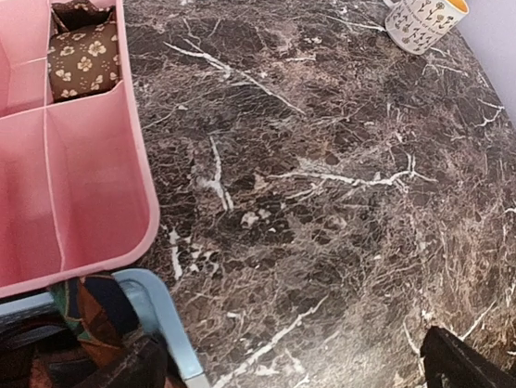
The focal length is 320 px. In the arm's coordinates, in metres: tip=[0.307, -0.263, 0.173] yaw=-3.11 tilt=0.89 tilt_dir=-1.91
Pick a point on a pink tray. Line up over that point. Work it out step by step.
Pink tray: at (80, 210)
Where the gripper would land: (212, 327)
Gap right in the picture ≈ -0.114 m
Gap up in the picture ≈ 0.081 m
Picture right, in the arm's axes = (cos(yaw), sin(yaw)) = (cos(-3.11), sin(-3.11)) = (-1.000, -0.032)
Picture up, in the arm's axes = (-sin(yaw), cos(yaw)) = (0.032, -1.000)
Move = gap right * picture right + gap up * picture up = -0.114 * (-1.000, -0.032) + 0.081 * (0.032, -1.000) = (0.117, -0.077) m
New position = tip + move = (0.307, -0.263) + (0.117, -0.077) = (0.424, -0.340) m
Length of the move = sqrt(0.117^2 + (-0.077)^2) = 0.140 m
Lined up to begin with (within 0.02 m)? 0.140 >= 0.02, so no
